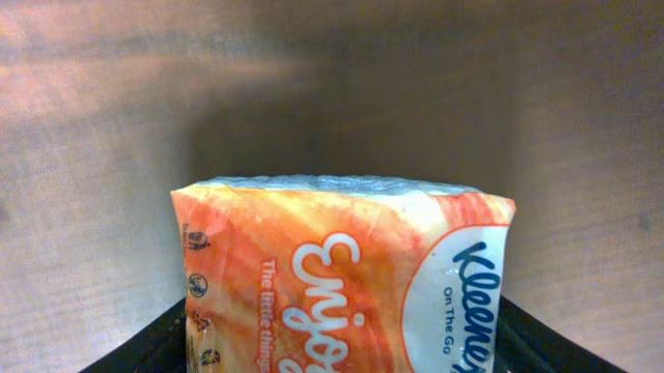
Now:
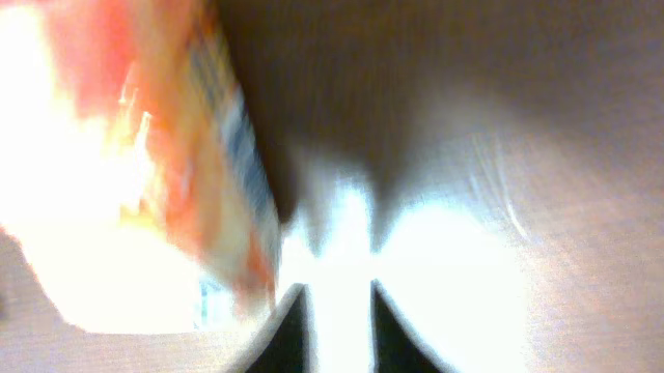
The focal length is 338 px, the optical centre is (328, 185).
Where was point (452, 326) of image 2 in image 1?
out of view
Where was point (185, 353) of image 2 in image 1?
out of view
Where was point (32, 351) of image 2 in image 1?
out of view
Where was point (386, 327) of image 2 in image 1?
on the gripper
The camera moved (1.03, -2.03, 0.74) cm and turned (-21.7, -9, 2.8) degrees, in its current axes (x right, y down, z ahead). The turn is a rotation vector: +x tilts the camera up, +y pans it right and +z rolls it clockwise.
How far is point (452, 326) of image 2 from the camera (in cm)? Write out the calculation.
Match in image 1: out of view, so can't triangulate
Depth ≈ 10.7 cm
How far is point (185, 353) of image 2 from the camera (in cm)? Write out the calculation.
Match in image 1: out of view, so can't triangulate
Depth ≈ 13.0 cm
